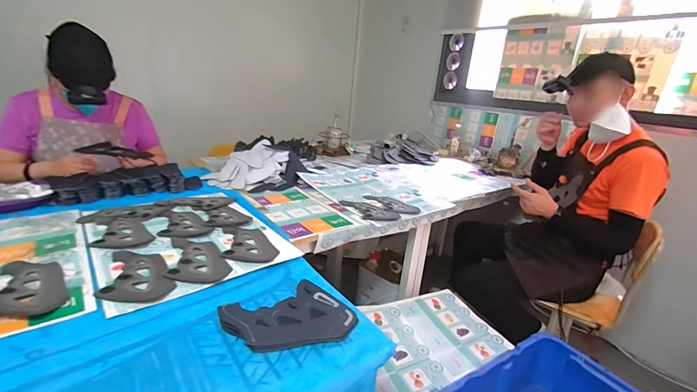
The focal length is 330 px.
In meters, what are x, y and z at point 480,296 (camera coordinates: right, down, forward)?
(0.645, 0.492, 1.616)

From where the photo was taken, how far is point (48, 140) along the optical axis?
1.198 m

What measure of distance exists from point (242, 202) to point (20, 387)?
686 millimetres

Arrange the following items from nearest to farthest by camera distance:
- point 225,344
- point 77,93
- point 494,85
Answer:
point 225,344, point 77,93, point 494,85

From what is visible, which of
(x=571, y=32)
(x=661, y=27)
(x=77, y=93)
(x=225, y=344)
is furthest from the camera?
(x=571, y=32)

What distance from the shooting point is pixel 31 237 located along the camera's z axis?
763mm

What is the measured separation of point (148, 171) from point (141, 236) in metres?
0.358

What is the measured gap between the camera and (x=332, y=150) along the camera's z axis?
6.448ft

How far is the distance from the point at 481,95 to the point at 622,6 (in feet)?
2.641

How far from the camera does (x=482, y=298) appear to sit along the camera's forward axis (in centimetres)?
160.5

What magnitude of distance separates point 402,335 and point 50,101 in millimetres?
1507

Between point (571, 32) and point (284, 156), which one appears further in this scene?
point (571, 32)

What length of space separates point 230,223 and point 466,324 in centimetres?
87.2

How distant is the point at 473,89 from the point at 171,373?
2328 mm

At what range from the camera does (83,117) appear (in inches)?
50.19

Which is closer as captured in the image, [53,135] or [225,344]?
[225,344]

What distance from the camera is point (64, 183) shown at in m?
0.973

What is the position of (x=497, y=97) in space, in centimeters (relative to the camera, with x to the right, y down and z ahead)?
(96.2, -63.7, 213.5)

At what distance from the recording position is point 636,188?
3.598ft

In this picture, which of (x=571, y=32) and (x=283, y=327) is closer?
(x=283, y=327)

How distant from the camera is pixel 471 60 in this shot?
2.291 metres

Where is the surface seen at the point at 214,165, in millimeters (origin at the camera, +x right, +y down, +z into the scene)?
(-652, -148, 1608)

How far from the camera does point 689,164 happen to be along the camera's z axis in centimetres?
156.0
